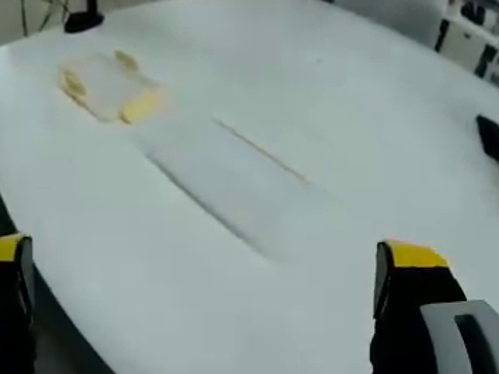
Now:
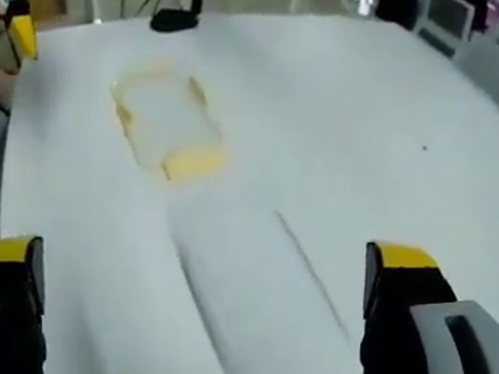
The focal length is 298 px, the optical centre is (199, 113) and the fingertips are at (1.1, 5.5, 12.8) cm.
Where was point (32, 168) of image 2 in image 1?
[11, 150]
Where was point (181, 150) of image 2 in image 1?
[132, 100]
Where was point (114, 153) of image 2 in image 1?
[72, 119]
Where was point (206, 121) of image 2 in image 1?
[142, 79]
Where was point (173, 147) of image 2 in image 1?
[124, 100]
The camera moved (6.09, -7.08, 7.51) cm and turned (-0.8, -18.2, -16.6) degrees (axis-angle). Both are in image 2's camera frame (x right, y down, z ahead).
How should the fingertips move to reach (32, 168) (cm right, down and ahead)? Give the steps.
Match in image 1: (11, 150)
Lens distortion: too large to triangulate
Depth by eye ≈ 28.6 cm
Right of the camera ≈ -18.2 cm
Down from the camera ≈ 6.1 cm
Offset = (right, down, depth) - fingertips = (-18.2, 6.1, 28.6) - (1.1, 5.5, 12.8) = (-19.3, 0.6, 15.8) cm
Between the fingers? no
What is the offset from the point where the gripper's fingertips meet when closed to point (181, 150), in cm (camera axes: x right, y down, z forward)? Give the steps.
Match in image 1: (132, 100)
Lens distortion: small
Without the rotation = (132, 100) rotated by (0.8, 18.2, 16.6) degrees = (234, 91)
Parallax in y = 91 - 150 = -59 px
Pixels from centre = 91 - 113 = -22 px
Depth = (focal length · move down - pixels from centre · move ahead) / parallax = (298 · (-7.08) - (-22) · 7.51) / (-59) = (-2109.84 - (-165.22)) / (-59) = -1944.62 / (-59) = 33.0 cm
Right of the camera = (x - centre x) · depth / focal length = (181 - 199) · 33.0 / 298 = -2.0 cm
Down from the camera = (y - centre y) · depth / focal length = (150 - 113) · 33.0 / 298 = 4.1 cm
Offset = (right, down, depth) - fingertips = (-2.0, 4.1, 33.0) - (1.1, 5.5, 12.8) = (-3.1, -1.4, 20.2) cm
Between the fingers? no
